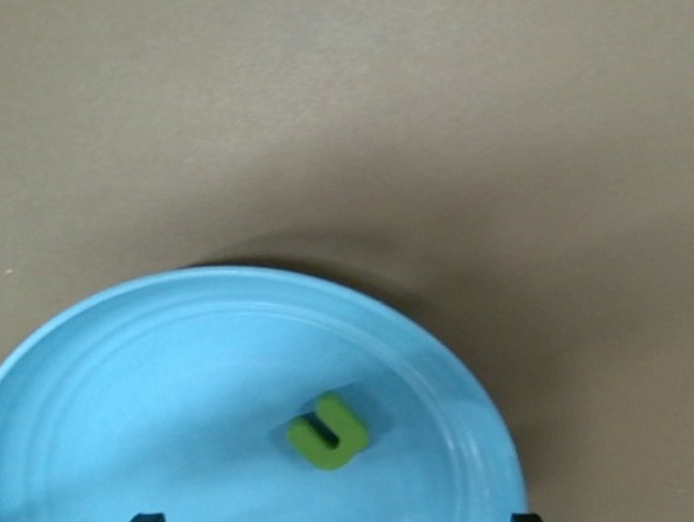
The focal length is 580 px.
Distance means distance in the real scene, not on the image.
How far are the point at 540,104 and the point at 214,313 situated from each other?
0.127 meters

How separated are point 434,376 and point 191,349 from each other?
0.276 feet

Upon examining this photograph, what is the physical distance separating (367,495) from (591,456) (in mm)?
88

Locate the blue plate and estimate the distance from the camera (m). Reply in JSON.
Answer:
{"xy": [72, 435], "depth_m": 0.208}

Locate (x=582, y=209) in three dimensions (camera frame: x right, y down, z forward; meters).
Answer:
(0.081, -0.017, 0.197)

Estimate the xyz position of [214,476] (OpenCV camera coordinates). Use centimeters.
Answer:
(-4.9, 8.0, 21.2)

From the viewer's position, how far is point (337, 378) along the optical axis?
20.3cm

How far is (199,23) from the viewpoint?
7.41 inches

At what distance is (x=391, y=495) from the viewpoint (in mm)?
212

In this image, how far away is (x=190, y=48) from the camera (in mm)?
190

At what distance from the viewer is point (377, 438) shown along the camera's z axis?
0.682 feet

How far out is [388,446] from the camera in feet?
0.682

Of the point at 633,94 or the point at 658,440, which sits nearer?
the point at 633,94

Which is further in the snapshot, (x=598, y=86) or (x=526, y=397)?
(x=526, y=397)

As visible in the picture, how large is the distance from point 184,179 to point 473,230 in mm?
98

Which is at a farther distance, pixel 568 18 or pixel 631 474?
pixel 631 474

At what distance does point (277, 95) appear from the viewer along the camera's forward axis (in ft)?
0.630

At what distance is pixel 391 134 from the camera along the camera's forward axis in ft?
0.634
